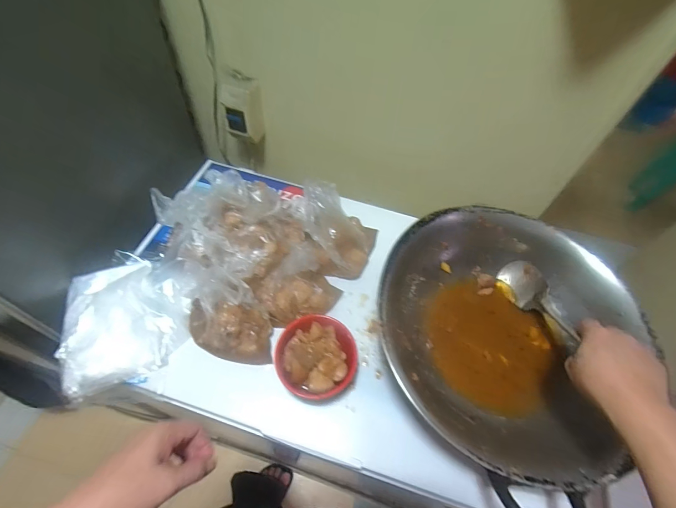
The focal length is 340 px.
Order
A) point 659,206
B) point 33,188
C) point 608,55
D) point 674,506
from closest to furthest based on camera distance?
point 674,506 < point 608,55 < point 33,188 < point 659,206

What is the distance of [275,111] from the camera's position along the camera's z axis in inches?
35.36

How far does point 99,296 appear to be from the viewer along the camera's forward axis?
595 mm

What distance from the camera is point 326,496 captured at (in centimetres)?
114.0

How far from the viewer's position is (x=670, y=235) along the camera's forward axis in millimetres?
1318

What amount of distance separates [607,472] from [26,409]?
172.7 centimetres

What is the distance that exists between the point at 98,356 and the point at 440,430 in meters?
0.542

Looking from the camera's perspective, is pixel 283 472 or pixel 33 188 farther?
pixel 283 472

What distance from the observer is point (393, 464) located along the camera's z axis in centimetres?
55.9

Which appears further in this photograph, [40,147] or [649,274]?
[649,274]

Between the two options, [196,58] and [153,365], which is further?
[196,58]

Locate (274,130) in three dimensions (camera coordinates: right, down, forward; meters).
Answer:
(-0.169, -0.331, 0.920)

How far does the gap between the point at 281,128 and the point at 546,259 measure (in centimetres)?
70.5

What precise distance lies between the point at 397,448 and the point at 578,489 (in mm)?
247

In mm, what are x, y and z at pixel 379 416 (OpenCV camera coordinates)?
(71, 274, 583)

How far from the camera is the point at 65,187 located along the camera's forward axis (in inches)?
26.35

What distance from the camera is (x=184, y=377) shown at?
0.591 meters

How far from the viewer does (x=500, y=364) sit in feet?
1.918

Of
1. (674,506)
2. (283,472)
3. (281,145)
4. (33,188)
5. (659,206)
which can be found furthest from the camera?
(659,206)

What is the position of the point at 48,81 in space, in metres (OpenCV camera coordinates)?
(-0.499, -0.298, 0.594)

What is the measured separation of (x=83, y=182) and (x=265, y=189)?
0.364m

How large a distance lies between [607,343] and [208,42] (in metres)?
0.851

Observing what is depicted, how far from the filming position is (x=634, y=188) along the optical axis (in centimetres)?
197.2
